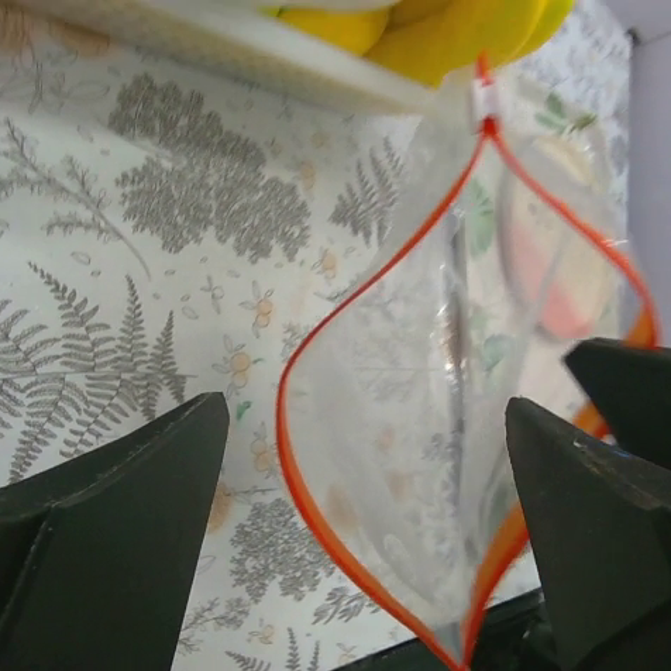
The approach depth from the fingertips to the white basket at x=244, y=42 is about 0.134 metres.
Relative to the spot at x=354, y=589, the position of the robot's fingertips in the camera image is higher.
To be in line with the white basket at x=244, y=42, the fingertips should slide 0.046 metres left.
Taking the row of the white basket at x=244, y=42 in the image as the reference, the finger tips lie below it.
